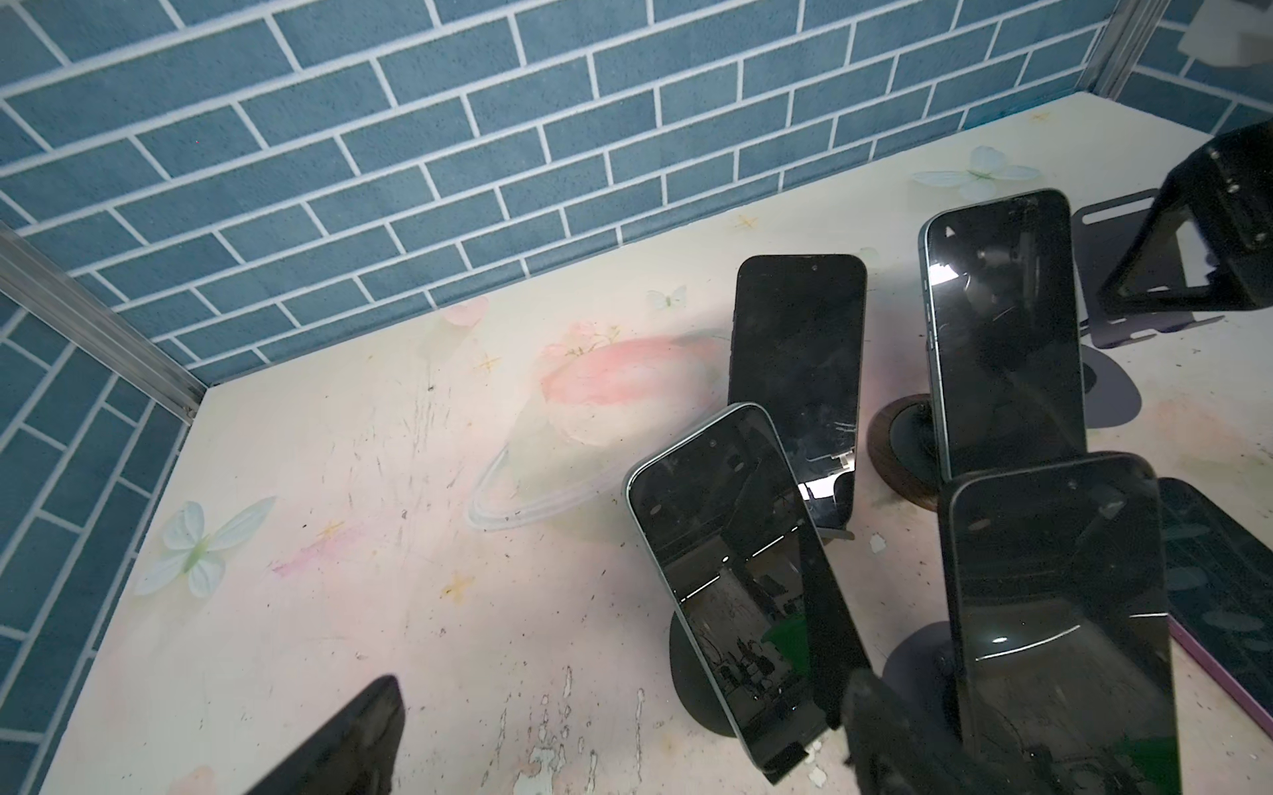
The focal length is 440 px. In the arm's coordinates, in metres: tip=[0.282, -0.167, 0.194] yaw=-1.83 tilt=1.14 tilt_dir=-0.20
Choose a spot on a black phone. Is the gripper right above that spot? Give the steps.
Black phone: pixel (797, 296)
Going straight down, the gripper lands at: (666, 768)
Error right in the image ~ 0.099 m
Error up in the image ~ 0.200 m
Image right, in the arm's axes = (cos(yaw), sin(yaw)) = (cos(-1.83), sin(-1.83)) = (-0.256, -0.967)
Image up, in the arm's axes = (-sin(yaw), cos(yaw)) = (0.967, -0.256)
Move = error right * image right + error up * image up = 0.099 * (-0.256, -0.967) + 0.200 * (0.967, -0.256) = (0.168, -0.147) m
Target = tip + move = (0.282, -0.167) + (0.168, -0.147) = (0.450, -0.314) m
Length of the move = sqrt(0.168**2 + (-0.147)**2) = 0.223 m
Lined up (within 0.02 m)? 0.223 >= 0.02, so no
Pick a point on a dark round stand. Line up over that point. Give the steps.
Dark round stand: pixel (899, 432)
Going straight down, the gripper lands at: (666, 768)
Error right in the image ~ 0.181 m
Error up in the image ~ 0.178 m
Image right, in the arm's axes = (cos(yaw), sin(yaw)) = (cos(-1.83), sin(-1.83)) = (-0.256, -0.967)
Image up, in the arm's axes = (-sin(yaw), cos(yaw)) = (0.967, -0.256)
Move = error right * image right + error up * image up = 0.181 * (-0.256, -0.967) + 0.178 * (0.967, -0.256) = (0.126, -0.221) m
Target = tip + move = (0.282, -0.167) + (0.126, -0.221) = (0.408, -0.388) m
Length of the move = sqrt(0.126**2 + (-0.221)**2) = 0.254 m
Lined up to begin with (within 0.02 m)? 0.254 >= 0.02, so no
